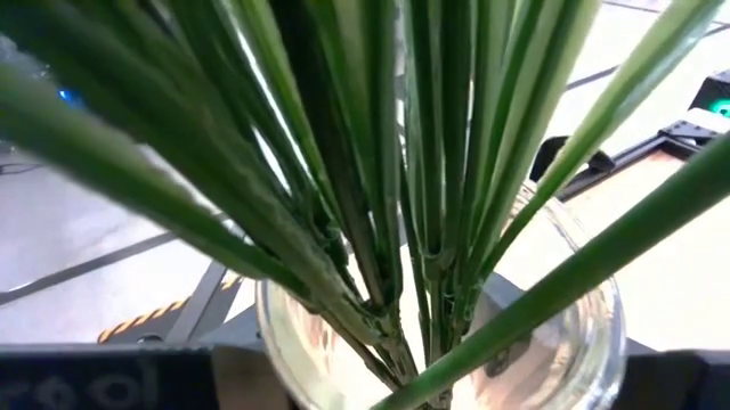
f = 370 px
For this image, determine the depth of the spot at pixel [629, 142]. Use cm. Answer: 58.3 centimeters
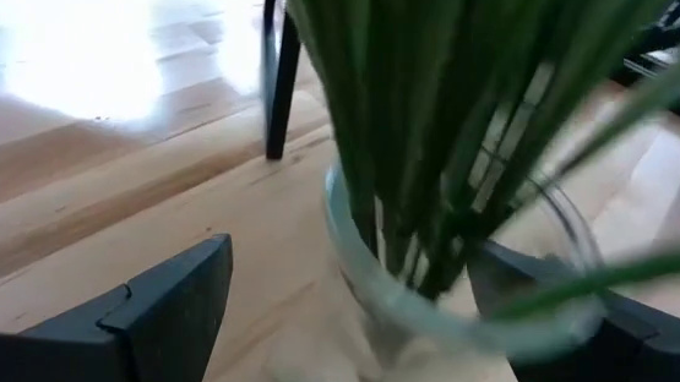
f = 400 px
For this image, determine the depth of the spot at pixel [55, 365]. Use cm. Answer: 4.5 centimeters
